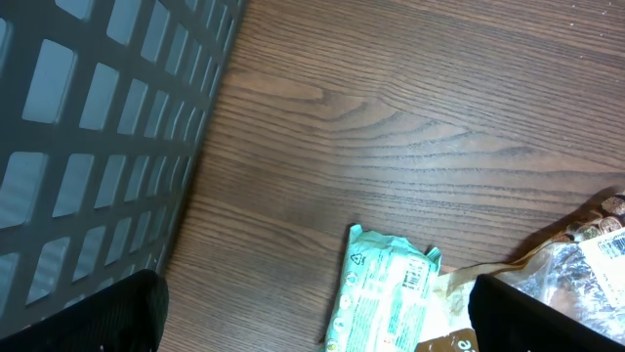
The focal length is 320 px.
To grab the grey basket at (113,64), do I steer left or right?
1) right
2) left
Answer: 2
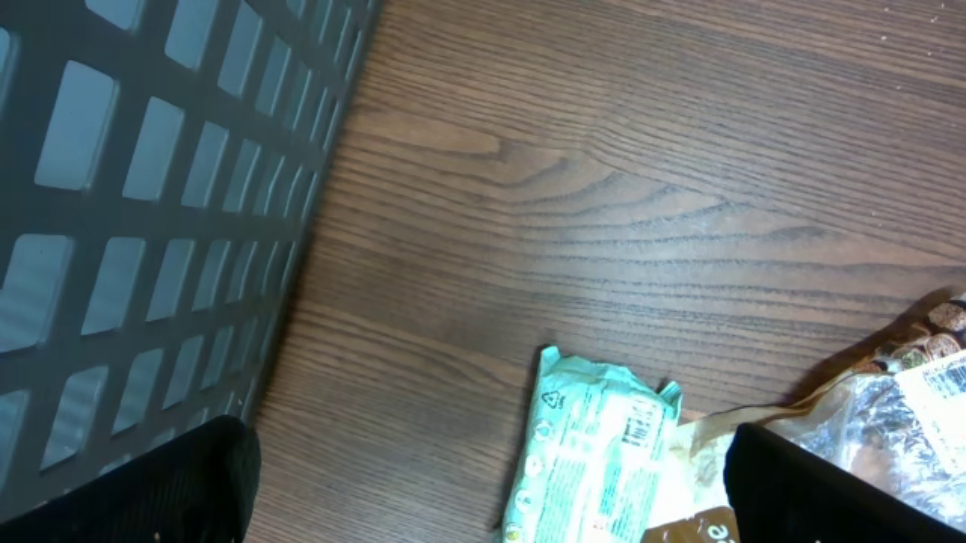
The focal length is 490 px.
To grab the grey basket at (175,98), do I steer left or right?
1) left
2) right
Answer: 1
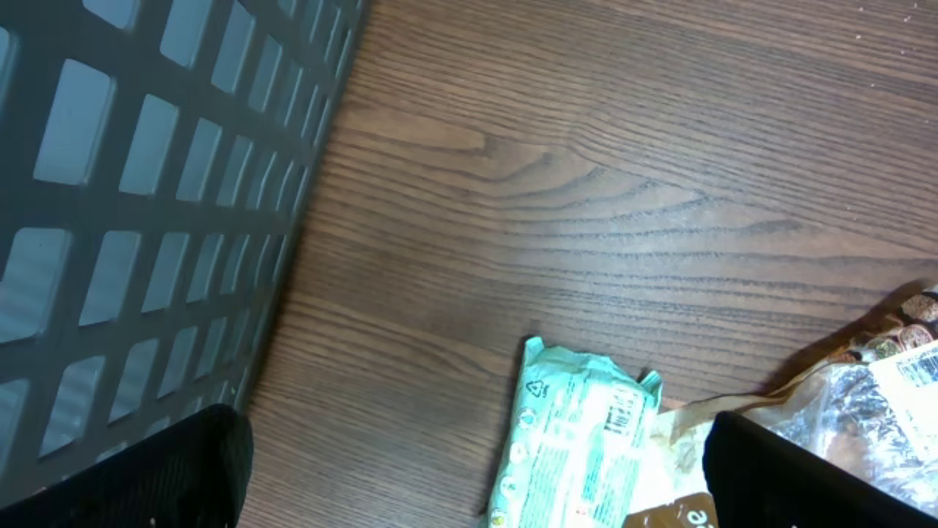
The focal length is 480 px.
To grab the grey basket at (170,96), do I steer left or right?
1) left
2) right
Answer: 1
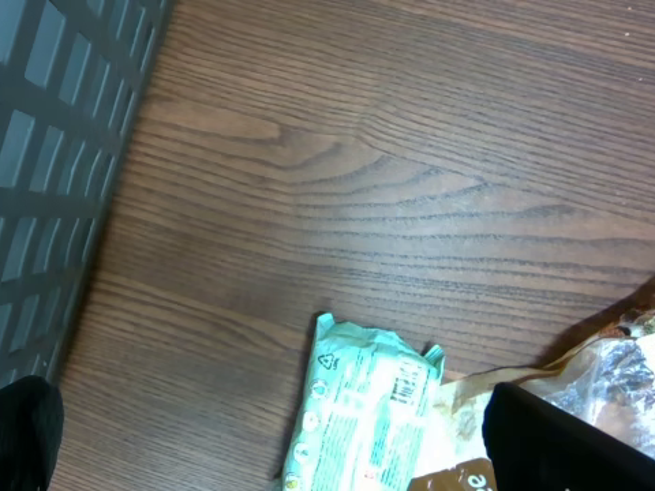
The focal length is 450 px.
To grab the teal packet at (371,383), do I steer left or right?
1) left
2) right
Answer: 2
